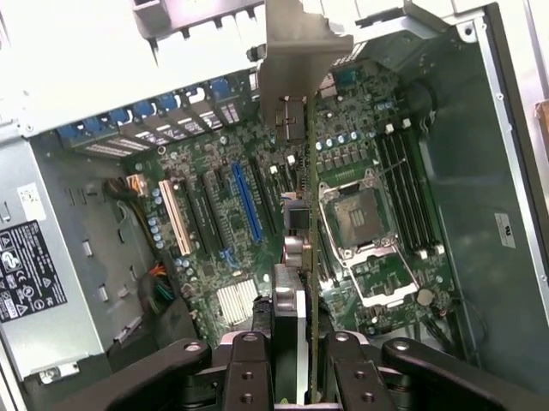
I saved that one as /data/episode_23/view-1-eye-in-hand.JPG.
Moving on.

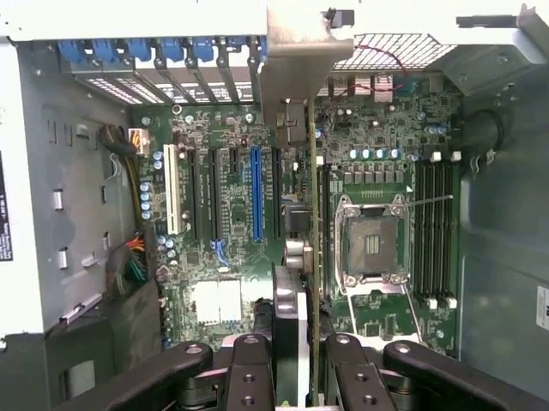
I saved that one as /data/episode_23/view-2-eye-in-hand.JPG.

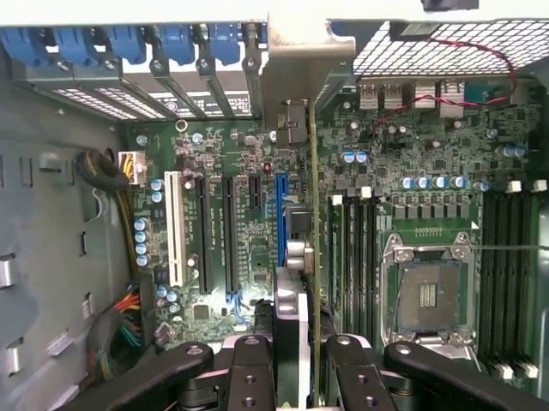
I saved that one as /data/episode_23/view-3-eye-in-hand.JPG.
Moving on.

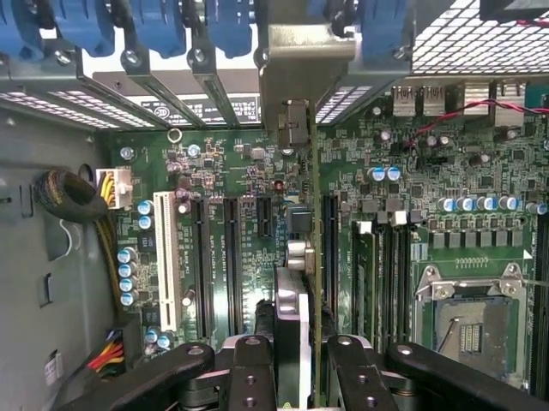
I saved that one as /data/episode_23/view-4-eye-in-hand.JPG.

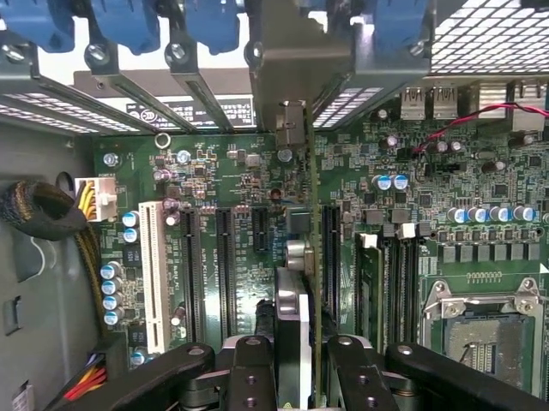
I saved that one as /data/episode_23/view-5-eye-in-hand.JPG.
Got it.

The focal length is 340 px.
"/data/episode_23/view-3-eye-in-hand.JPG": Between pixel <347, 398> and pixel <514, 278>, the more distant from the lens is pixel <514, 278>.
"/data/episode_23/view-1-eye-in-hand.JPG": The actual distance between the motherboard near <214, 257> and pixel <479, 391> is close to 33.0 centimeters.
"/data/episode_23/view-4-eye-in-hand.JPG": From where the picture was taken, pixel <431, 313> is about 22.3 centimeters away.
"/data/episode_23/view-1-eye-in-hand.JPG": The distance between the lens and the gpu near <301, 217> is 13.3 centimeters.
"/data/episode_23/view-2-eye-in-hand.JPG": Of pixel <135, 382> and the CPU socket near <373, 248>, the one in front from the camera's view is pixel <135, 382>.
